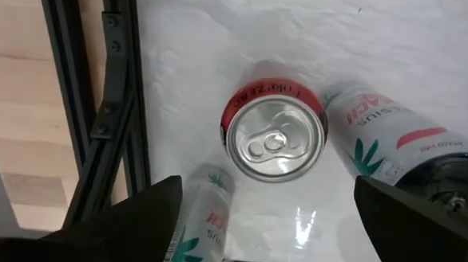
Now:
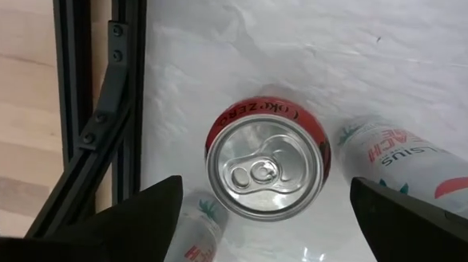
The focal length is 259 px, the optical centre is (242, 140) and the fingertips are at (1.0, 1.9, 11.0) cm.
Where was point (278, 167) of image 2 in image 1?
[286, 137]
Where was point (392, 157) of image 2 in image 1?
[366, 119]
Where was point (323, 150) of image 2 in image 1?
[323, 120]
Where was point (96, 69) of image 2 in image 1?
[91, 60]
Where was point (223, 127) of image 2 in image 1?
[238, 108]
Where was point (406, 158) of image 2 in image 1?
[377, 119]
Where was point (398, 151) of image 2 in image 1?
[371, 113]
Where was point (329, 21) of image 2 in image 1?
out of view
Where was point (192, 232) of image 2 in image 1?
[207, 201]
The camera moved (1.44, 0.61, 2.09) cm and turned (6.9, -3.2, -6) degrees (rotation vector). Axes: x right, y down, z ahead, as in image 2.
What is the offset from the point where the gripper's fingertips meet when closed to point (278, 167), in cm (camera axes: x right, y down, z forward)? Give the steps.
In image 1: (286, 137)
Lens distortion: small
With the camera's turn undone = (286, 137) rotated by (-6.9, 3.2, 6) degrees = (300, 174)
Shift in x = 300 - 278 = 22 px
Pixels from centre = 300 - 242 = 58 px
Depth = (focal length · move right - pixels from centre · move ahead) / shift = (259 · 1.44 - 58 · 2.09) / 22 = (372.96 - 121.22) / 22 = 251.74 / 22 = 11.4 cm
Right of the camera = (x - centre x) · depth / focal length = (278 - 242) · 11.4 / 259 = 1.6 cm
Down from the camera = (y - centre y) · depth / focal length = (167 - 140) · 11.4 / 259 = 1.2 cm
From the fingertips = (right, down, depth) - fingertips = (1.6, 1.2, 11.4) - (1.0, 1.9, 11.0) = (0.6, -0.7, 0.4) cm
Between the fingers? maybe
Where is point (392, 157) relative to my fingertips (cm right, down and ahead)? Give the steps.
In image 1: (366, 119)
Lens distortion: small
With the camera's turn undone = (366, 119) rotated by (-6.9, 3.2, 6) degrees = (384, 164)
Shift in x = 384 - 392 = -8 px, too small to triangulate
Estimated depth ≈ 14.9 cm
Right of the camera = (x - centre x) · depth / focal length = (392 - 242) · 14.9 / 259 = 8.6 cm
Down from the camera = (y - centre y) · depth / focal length = (157 - 140) · 14.9 / 259 = 1.0 cm
From the fingertips = (right, down, depth) - fingertips = (8.6, 1.0, 14.9) - (1.0, 1.9, 11.0) = (7.6, -0.9, 3.9) cm
Between the fingers? no
